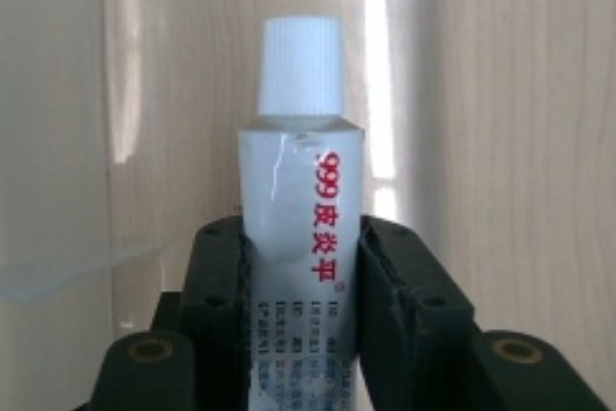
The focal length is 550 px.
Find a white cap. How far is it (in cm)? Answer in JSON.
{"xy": [302, 39], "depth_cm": 9.4}
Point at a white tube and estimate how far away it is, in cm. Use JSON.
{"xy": [302, 145], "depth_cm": 9.0}
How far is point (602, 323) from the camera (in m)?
0.158
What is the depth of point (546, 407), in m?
0.060
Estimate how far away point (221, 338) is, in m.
0.076
